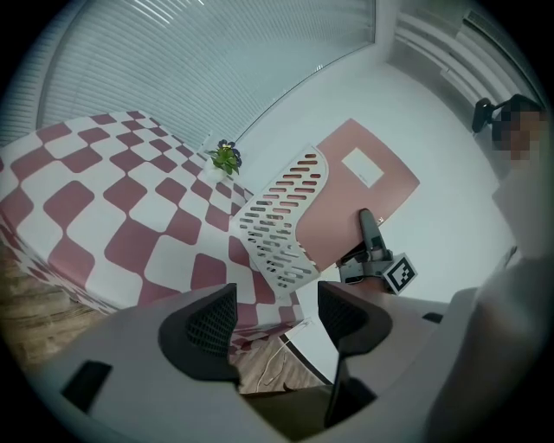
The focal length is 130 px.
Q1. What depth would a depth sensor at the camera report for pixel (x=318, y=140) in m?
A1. ~0.861 m

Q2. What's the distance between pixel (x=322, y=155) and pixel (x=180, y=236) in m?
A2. ~0.340 m

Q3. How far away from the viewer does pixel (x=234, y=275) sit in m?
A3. ~0.254 m

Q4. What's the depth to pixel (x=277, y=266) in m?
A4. ~0.308 m

